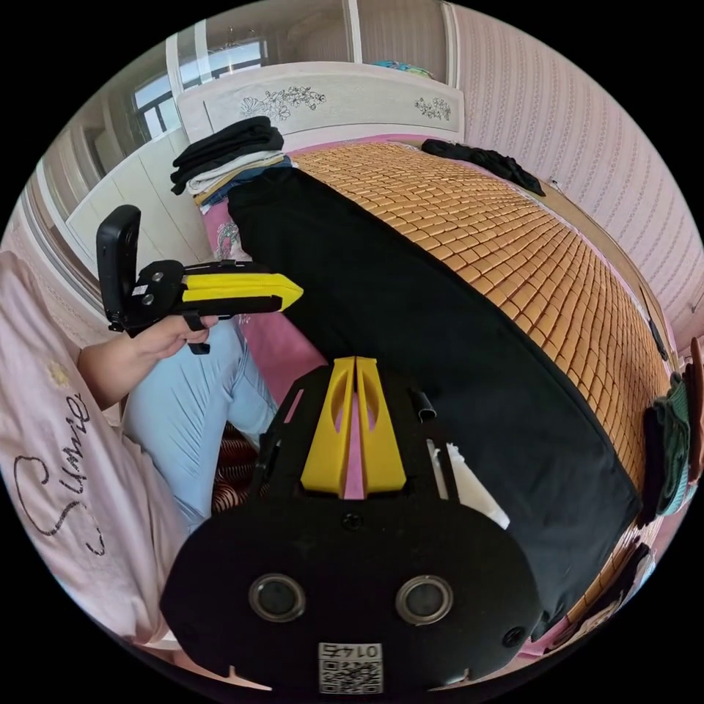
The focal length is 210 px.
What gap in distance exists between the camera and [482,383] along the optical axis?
0.16m

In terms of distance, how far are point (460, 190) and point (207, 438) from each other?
0.77m

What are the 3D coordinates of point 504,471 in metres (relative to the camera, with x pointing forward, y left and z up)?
(0.131, -0.127, -0.094)

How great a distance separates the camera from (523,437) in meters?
0.14

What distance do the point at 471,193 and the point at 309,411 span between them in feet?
2.07

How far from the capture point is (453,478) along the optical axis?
58 mm

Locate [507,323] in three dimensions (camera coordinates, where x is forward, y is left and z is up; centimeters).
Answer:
(18.4, -16.6, 3.9)

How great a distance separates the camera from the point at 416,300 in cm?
19.9

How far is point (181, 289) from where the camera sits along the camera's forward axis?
0.405ft

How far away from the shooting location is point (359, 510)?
4.6cm

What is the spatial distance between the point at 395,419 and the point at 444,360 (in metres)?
0.12

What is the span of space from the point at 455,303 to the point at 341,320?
0.12m

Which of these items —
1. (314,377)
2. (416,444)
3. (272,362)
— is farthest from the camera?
(272,362)

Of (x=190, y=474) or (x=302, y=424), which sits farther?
(x=190, y=474)

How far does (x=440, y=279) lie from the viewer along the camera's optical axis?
0.685ft

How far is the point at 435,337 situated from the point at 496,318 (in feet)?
0.27

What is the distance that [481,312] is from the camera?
19.0 cm

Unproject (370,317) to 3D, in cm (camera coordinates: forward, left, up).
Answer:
(19.6, -1.6, 4.1)

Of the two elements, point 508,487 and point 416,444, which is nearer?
point 416,444

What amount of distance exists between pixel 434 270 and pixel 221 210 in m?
0.58

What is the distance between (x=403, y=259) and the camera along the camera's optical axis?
223 millimetres

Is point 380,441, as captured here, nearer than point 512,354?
Yes

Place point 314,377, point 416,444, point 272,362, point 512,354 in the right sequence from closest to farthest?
point 416,444 → point 314,377 → point 512,354 → point 272,362
